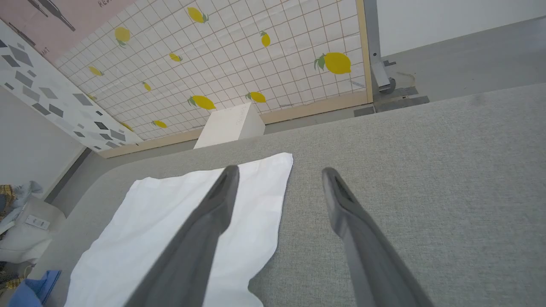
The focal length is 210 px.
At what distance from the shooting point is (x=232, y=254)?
236 mm

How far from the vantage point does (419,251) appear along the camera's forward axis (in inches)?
6.86

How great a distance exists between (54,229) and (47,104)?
0.751 meters

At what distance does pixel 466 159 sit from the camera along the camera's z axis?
0.211 meters

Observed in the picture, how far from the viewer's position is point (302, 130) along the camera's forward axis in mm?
362

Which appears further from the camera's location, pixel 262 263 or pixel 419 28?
pixel 419 28

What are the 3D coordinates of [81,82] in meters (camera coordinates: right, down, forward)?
(-0.927, -0.335, 0.977)

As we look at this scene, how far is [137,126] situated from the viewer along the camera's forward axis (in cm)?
118.9

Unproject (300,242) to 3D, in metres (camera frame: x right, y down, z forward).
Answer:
(0.028, 0.095, 0.219)

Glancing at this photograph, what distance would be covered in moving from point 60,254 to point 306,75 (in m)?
0.832

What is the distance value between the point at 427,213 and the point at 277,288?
0.514 ft

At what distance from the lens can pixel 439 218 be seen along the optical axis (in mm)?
185

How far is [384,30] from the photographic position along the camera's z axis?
2.550 ft

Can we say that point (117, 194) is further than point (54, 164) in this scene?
No

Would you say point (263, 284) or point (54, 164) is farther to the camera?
point (54, 164)

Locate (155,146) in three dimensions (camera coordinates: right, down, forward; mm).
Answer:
(-741, -37, 1317)

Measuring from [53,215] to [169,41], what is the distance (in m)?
1.402

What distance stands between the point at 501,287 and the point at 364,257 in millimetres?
167

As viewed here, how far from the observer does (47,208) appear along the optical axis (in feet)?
4.160

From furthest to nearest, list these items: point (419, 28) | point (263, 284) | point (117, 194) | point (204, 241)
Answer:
point (419, 28)
point (117, 194)
point (263, 284)
point (204, 241)

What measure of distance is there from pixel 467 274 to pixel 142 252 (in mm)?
364

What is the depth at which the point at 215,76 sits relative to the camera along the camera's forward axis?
844 mm

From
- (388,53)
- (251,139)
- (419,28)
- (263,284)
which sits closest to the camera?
(263,284)
